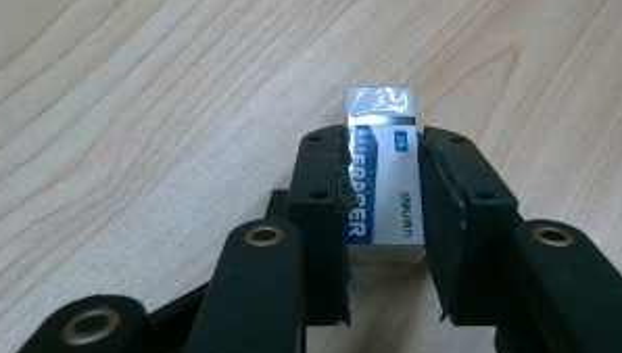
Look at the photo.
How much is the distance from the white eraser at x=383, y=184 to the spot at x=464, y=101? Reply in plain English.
They're about 5.1 cm apart.

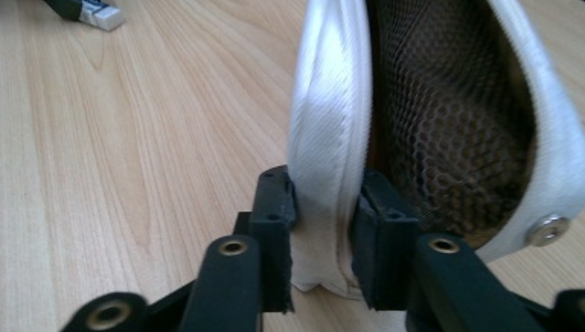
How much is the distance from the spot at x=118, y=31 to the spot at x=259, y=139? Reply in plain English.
They're about 15.6 cm apart.

